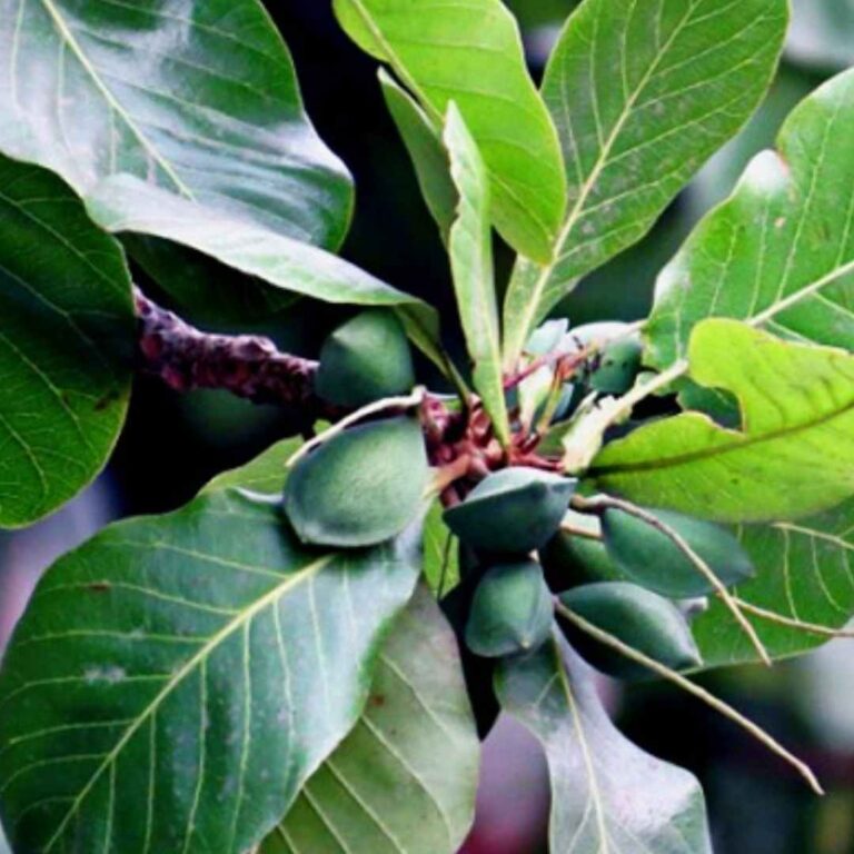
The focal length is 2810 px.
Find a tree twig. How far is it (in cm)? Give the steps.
Position in the image: (691, 691)
Edge pixels: (555, 602), (822, 788)
Apparent span = √((822 - 555)² + (788 - 602)²) = 325 px
Actual span ≈ 11.0 cm
Depth = focal length · actual span / apparent span = 2810 · 11.0 / 325 = 95.1 cm
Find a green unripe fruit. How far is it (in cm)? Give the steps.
Position in the image: (668, 557)
Edge pixels: (604, 537), (753, 571)
Apparent span = √((753 - 604)² + (571 - 537)²) = 153 px
Actual span ≈ 5.2 cm
Depth = focal length · actual span / apparent span = 2810 · 5.2 / 153 = 95.5 cm
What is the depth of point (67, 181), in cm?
96.0
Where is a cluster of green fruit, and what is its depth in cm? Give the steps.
Position in the image: (508, 520)
Edge pixels: (318, 390), (698, 654)
Apparent span = √((698 - 318)² + (654 - 390)²) = 463 px
Actual span ≈ 15.4 cm
Depth = focal length · actual span / apparent span = 2810 · 15.4 / 463 = 93.5 cm
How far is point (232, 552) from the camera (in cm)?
92.6
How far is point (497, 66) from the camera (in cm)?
97.1
